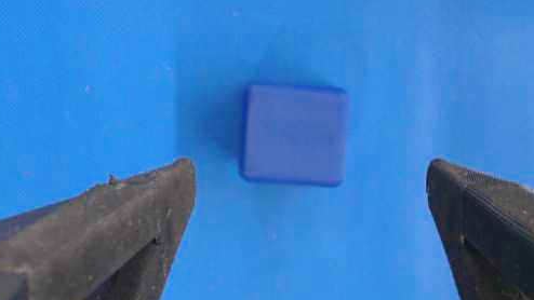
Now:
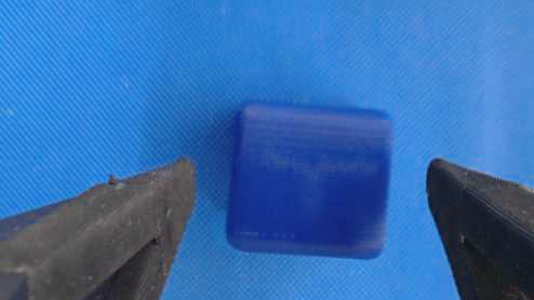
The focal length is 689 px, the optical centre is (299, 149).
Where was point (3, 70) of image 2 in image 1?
[77, 57]
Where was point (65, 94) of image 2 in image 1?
[121, 75]
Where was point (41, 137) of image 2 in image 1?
[105, 105]
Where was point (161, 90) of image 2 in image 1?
[190, 72]
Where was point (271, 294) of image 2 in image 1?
[269, 217]
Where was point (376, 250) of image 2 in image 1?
[339, 184]
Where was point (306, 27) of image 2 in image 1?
[294, 26]
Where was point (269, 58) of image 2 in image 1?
[267, 49]
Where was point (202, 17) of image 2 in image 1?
[219, 19]
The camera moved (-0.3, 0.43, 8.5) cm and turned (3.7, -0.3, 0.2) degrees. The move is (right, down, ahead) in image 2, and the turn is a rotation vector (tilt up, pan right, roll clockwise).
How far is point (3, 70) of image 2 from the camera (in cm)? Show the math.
Match in image 1: (77, 57)
Lens distortion: small
Without the rotation = (77, 57) rotated by (-3.7, 0.3, -0.2) degrees = (82, 103)
Disparity in x = 82 - 3 = 79 px
Pixels from centre = 82 - 299 = -217 px
Depth = (focal length * move right - pixels from centre * move ahead) / disparity = (689 * (-0.3) - (-217) * 8.5) / 79 = (-206.7 - (-1844.5)) / 79 = 1637.8 / 79 = 20.7 cm
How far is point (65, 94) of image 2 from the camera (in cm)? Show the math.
Match in image 1: (121, 75)
Lens distortion: small
Without the rotation = (121, 75) rotated by (-3.7, 0.3, -0.2) degrees = (126, 120)
Disparity in x = 126 - 65 = 61 px
Pixels from centre = 126 - 299 = -173 px
Depth = (focal length * move right - pixels from centre * move ahead) / disparity = (689 * (-0.3) - (-173) * 8.5) / 61 = (-206.7 - (-1470.5)) / 61 = 1263.8 / 61 = 20.7 cm
